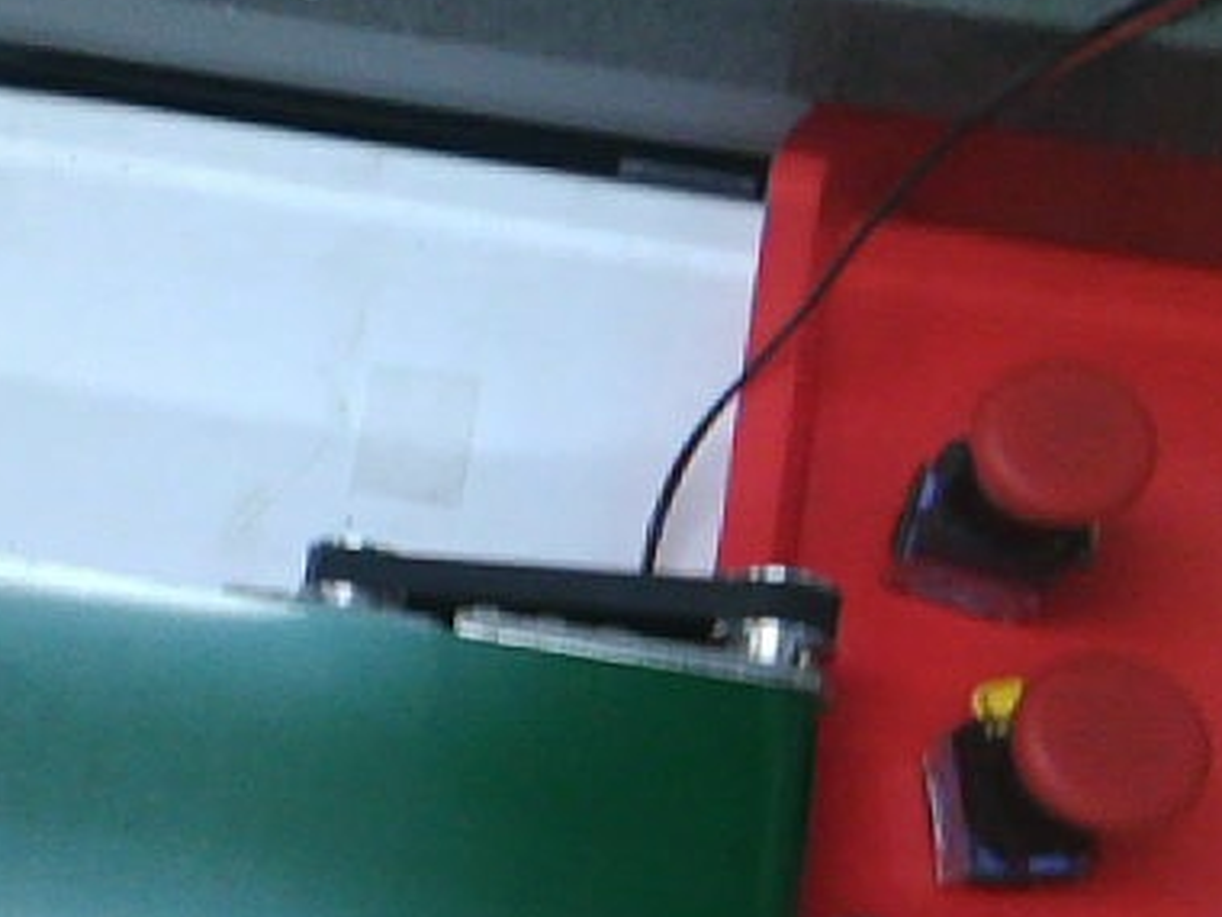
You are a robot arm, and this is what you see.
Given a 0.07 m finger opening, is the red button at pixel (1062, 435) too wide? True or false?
False
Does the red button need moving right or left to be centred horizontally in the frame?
Left
